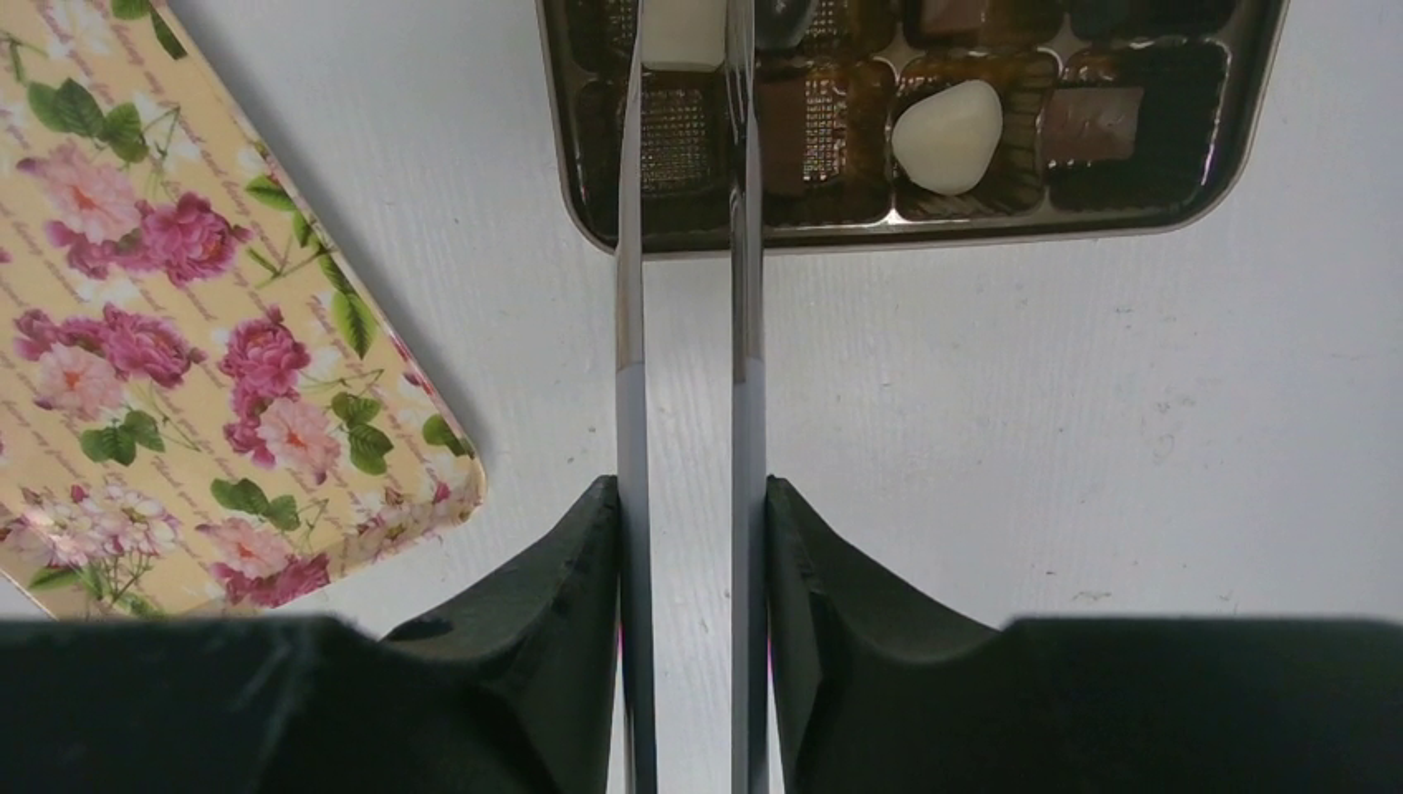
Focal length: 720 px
breadth of the chocolate at (1094, 114): 0.025 m
distance camera to the chocolate at (1094, 114): 0.198 m
the chocolate at (1094, 114) / the floral tray at (235, 454) distance: 0.328 m
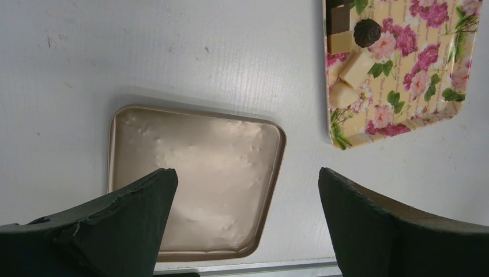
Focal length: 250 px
breadth of the brown block at (340, 40): 0.020 m
distance camera to the tray at (221, 149): 0.281 m
the tray at (221, 149) / the brown block at (340, 40) distance: 0.171 m
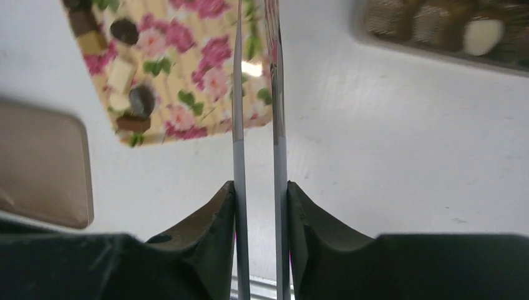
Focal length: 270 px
distance camera to the rectangular floral-print tray at (179, 54): 0.304 m
the chocolate at (123, 30) / the rectangular floral-print tray at (179, 54) distance: 0.065 m
